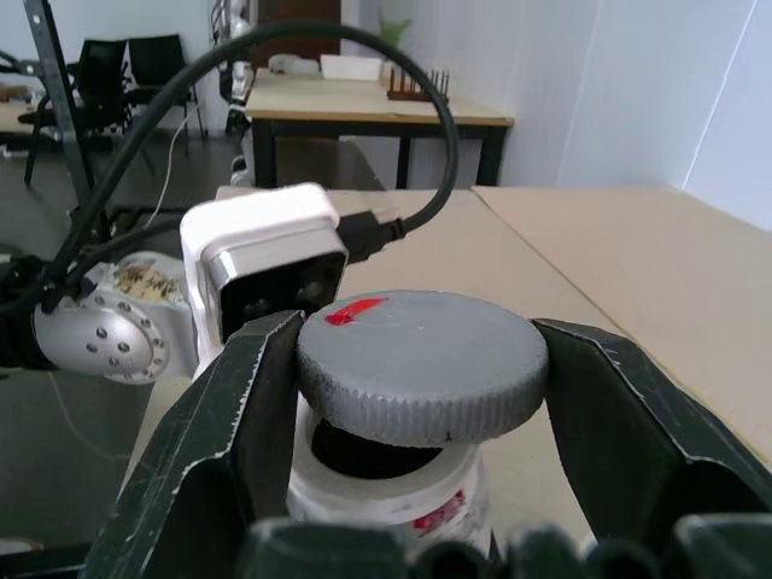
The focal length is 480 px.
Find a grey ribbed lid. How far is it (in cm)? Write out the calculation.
Pixel: (405, 368)
Edge pixels: (300, 368), (547, 368)
Apparent size = 547 − 300 = 247 px
Real size ≈ 4.4 cm
Depth = focal length × real size ÷ apparent size = 480 × 4.4 ÷ 247 = 8.6 cm
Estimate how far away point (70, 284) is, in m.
0.18
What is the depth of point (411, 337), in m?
0.10
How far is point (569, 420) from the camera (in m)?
0.08
